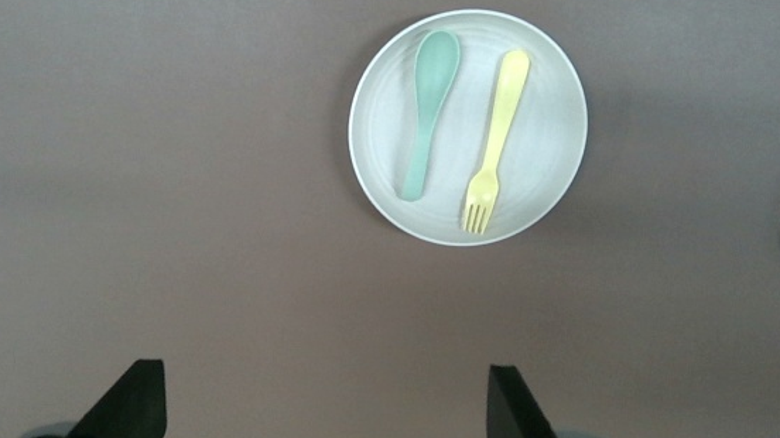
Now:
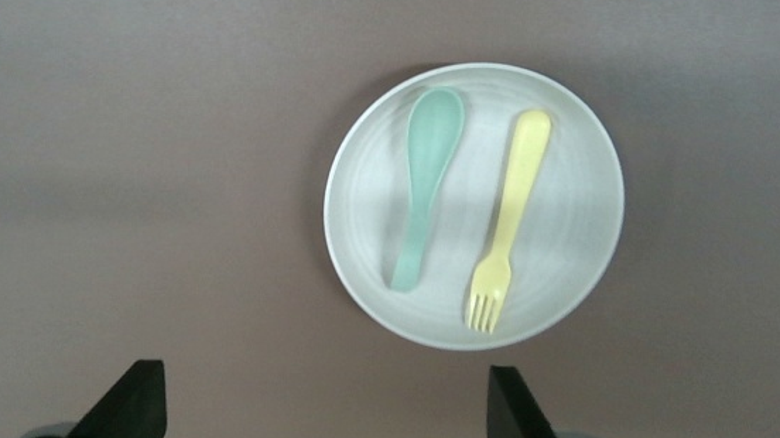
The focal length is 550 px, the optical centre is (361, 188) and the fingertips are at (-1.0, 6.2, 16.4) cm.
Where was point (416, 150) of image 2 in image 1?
[422, 82]
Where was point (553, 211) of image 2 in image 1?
[532, 134]
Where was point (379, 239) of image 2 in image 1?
[392, 158]
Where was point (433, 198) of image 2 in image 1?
[435, 123]
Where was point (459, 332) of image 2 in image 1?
[457, 233]
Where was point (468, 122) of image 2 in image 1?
[463, 60]
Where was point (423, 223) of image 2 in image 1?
[427, 144]
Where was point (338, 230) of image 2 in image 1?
[359, 149]
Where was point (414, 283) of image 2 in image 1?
[419, 194]
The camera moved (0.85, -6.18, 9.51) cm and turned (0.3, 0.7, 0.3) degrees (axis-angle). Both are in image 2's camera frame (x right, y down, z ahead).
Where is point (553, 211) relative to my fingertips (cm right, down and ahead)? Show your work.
Same point in image 1: (532, 134)
Lens distortion: small
With the camera's turn undone = (532, 134) rotated by (-0.3, -0.7, -0.3) degrees = (524, 136)
Parallax in y = 136 - 211 = -75 px
Pixels from centre = 136 - 188 = -52 px
Depth = (focal length * move down - pixels from centre * move ahead) / parallax = (550 * (-6.18) - (-52) * 9.51) / (-75) = (-3399 - (-494.52)) / (-75) = -2904.48 / (-75) = 38.7 cm
Right of the camera = (x - centre x) * depth / focal length = (553 - 361) * 38.7 / 550 = 13.5 cm
Down from the camera = (y - centre y) * depth / focal length = (211 - 188) * 38.7 / 550 = 1.6 cm
From the fingertips = (right, down, depth) - fingertips = (13.5, 1.6, 38.7) - (-1.0, 6.2, 16.4) = (14.5, -4.6, 22.3) cm
If I closed now, would that point be between the fingertips? no
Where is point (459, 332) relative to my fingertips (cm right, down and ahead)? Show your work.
Same point in image 1: (457, 233)
Lens distortion: small
With the camera's turn undone = (457, 233) rotated by (-0.3, -0.7, -0.3) degrees = (450, 235)
Parallax in y = 235 - 332 = -97 px
Pixels from centre = 235 - 188 = 47 px
Depth = (focal length * move down - pixels from centre * move ahead) / parallax = (550 * (-6.18) - 47 * 9.51) / (-97) = (-3399 - 446.97) / (-97) = -3845.97 / (-97) = 39.6 cm
Right of the camera = (x - centre x) * depth / focal length = (459 - 361) * 39.6 / 550 = 7.1 cm
Down from the camera = (y - centre y) * depth / focal length = (332 - 188) * 39.6 / 550 = 10.4 cm
From the fingertips = (right, down, depth) - fingertips = (7.1, 10.4, 39.6) - (-1.0, 6.2, 16.4) = (8.1, 4.2, 23.2) cm
If I closed now, would that point be between the fingertips? no
